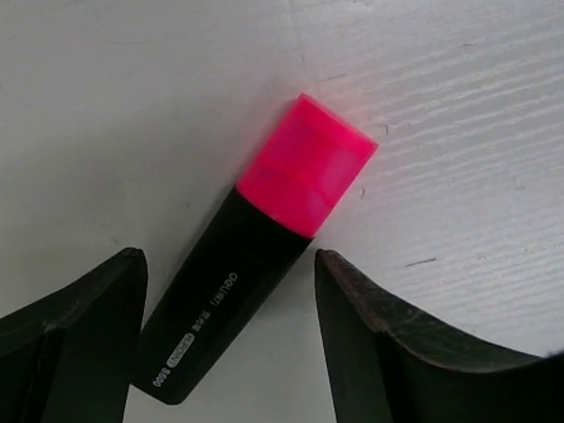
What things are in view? a highlighter, two dark gripper fingers, a pale surface
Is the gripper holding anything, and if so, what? The gripper doesn't appear to be holding anything yet; its fingers are open on either side of a highlighter.
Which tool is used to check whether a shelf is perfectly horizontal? a spirit level
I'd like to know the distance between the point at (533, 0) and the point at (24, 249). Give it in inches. That's roughly 6.6 inches.
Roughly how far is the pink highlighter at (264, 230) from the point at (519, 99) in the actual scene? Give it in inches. I'd say 3.2 inches.
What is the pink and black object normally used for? marking important text
